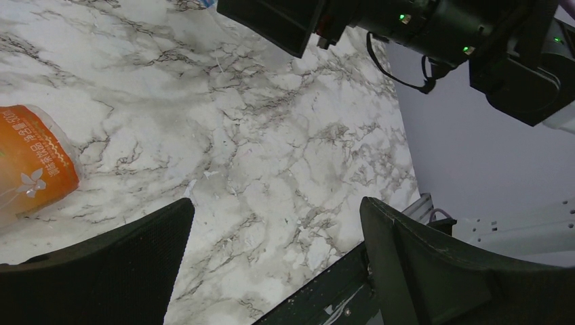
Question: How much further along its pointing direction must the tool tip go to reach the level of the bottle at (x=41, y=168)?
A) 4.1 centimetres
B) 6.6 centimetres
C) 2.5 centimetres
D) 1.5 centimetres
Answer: C)

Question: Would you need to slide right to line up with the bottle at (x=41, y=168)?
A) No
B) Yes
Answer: A)

